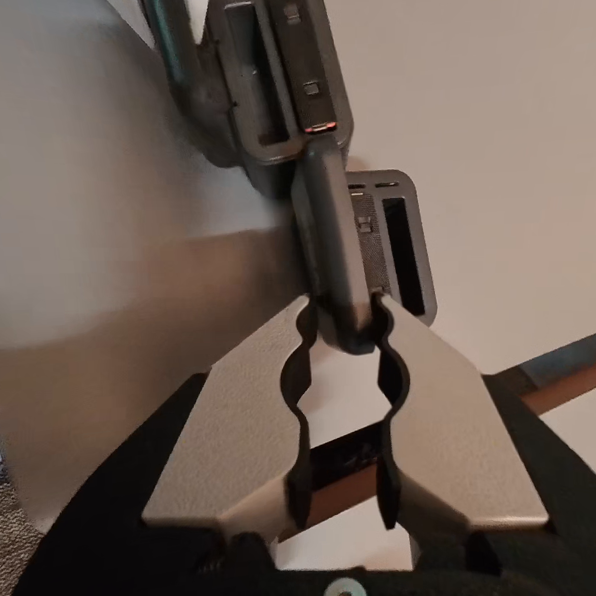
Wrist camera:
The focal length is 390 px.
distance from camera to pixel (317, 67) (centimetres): 16.1
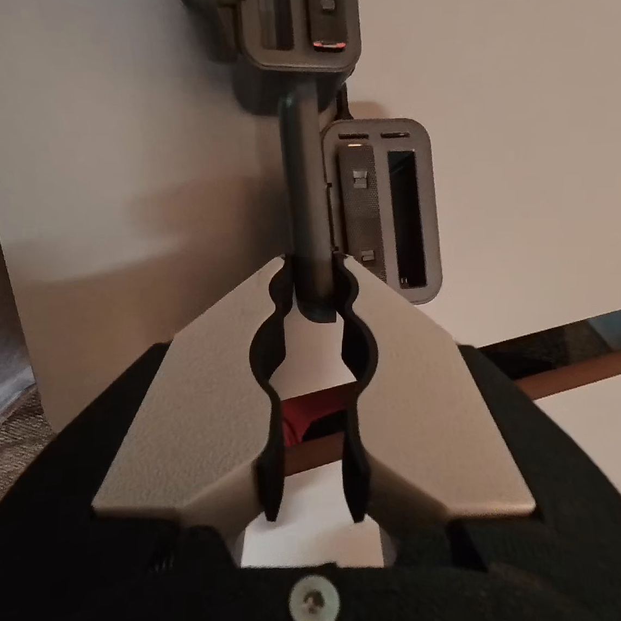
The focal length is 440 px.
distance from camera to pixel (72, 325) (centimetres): 19.9
